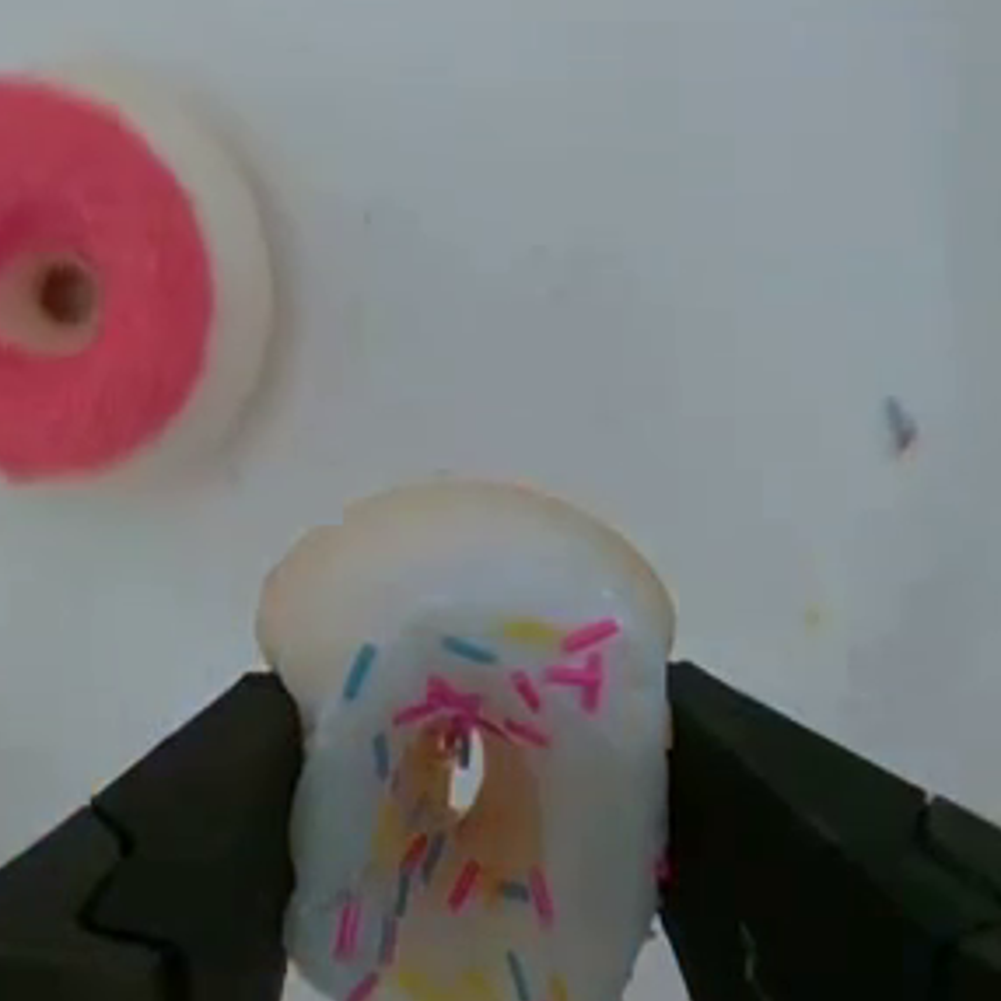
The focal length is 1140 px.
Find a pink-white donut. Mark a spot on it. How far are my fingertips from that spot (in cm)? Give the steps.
Where the fingertips would meet: at (457, 692), depth ~ 11.0 cm
Pink-white donut: at (68, 236), depth ~ 12.5 cm
Ahead = object depth - fingertip depth = 12.5 - 11.0 = 1.5 cm
Right of the fingertips ~ -4.2 cm
Down from the fingertips ~ -4.8 cm
Straight-line distance = sqrt(ahead**2 + right**2 + down**2) = sqrt(1.5**2 + (-4.2)**2 + (-4.8)**2) = 6.6 cm
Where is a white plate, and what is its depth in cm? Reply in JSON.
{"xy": [750, 138], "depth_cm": 13.6}
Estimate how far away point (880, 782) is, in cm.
7.8
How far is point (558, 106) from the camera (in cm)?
13.6
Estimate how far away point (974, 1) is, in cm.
13.1
